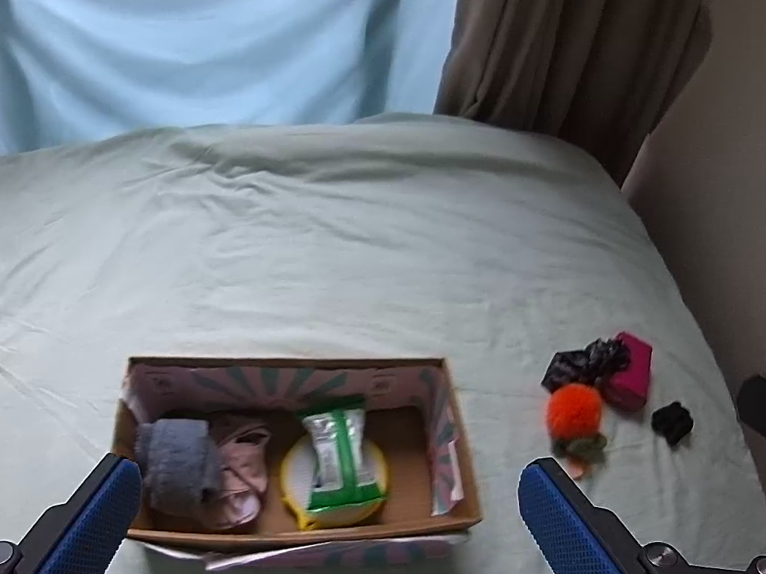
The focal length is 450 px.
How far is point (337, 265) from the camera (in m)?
0.619
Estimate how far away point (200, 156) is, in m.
0.722
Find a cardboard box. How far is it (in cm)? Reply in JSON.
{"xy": [402, 528], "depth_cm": 34.0}
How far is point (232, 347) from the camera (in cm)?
53.3
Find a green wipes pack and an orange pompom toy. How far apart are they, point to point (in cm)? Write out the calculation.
Green wipes pack: pixel (345, 482), depth ≈ 40.3 cm
Orange pompom toy: pixel (576, 406), depth ≈ 46.1 cm
Gap in the image plane ≈ 27.7 cm
Depth gap = 46.1 - 40.3 = 5.8 cm
Distance = sqrt(gap in the image plane^2 + depth gap^2) = sqrt(27.7^2 + 5.8^2) = 28.3 cm
